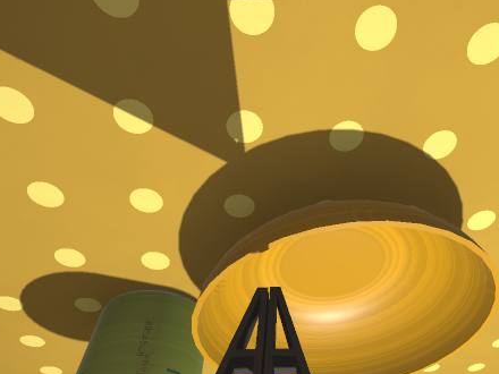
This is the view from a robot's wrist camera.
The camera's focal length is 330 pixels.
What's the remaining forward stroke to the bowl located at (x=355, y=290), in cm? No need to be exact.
8 cm
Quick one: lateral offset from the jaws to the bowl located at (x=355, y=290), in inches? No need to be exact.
2 in right
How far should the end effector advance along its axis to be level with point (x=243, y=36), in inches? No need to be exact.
2 in
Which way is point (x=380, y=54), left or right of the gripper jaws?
right
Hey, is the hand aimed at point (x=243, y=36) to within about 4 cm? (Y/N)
N
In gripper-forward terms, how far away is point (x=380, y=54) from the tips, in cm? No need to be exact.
6 cm
